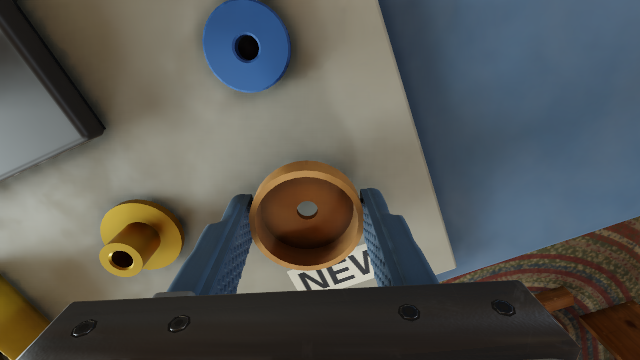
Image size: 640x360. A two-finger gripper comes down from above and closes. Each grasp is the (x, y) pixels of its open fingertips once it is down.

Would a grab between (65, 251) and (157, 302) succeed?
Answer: No

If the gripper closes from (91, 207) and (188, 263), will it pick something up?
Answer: Yes

